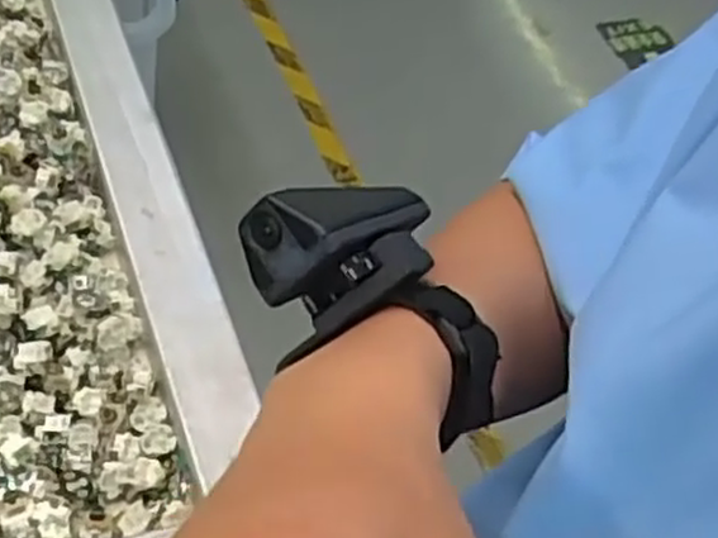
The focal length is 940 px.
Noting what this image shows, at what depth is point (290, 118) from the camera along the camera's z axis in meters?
1.782

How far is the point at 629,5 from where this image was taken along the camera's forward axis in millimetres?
2650

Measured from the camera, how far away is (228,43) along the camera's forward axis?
177.2 cm

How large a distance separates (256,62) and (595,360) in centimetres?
159.4

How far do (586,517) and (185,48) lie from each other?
1.532 metres

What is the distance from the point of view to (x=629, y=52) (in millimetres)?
1945

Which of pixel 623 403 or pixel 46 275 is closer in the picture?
pixel 623 403

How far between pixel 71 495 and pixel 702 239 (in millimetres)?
246

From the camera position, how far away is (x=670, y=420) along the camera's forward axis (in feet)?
0.889

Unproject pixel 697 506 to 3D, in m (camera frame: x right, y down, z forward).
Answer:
(0.093, 0.066, 0.268)

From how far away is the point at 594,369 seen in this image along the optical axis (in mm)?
289

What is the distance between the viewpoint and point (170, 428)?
15.40 inches

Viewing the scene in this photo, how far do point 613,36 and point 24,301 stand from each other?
1735 mm

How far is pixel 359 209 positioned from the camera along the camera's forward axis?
0.967 ft

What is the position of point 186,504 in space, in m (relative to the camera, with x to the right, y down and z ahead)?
(-0.070, 0.095, 0.372)

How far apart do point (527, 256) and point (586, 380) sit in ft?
0.263

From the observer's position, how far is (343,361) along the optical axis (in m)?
0.268

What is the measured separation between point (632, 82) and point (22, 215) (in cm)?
27.4

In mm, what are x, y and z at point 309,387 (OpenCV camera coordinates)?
(-14, 32, 254)

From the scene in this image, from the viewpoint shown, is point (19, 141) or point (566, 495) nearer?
point (566, 495)
